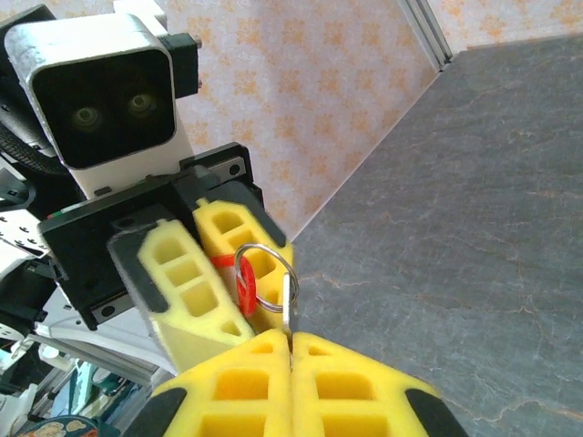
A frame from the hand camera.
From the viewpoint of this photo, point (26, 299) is 40.4 cm away.
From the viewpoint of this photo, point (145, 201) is 14.9 cm away.
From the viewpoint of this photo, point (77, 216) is 13.7 cm away.
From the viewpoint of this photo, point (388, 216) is 62.1 cm away.
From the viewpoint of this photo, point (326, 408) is 5.9 cm away.
